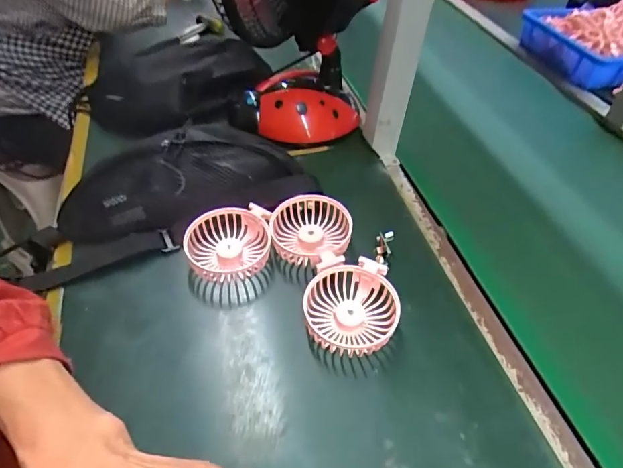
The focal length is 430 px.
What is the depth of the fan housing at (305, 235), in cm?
47.7
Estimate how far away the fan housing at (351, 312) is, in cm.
41.8
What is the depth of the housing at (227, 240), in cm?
46.6
